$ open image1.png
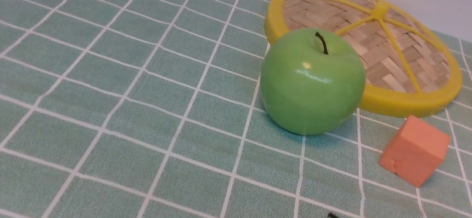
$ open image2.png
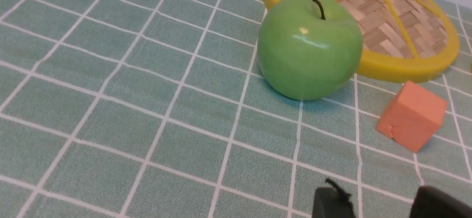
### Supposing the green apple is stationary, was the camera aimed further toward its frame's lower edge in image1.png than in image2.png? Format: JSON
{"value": "no"}

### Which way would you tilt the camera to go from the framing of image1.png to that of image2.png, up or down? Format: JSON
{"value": "down"}

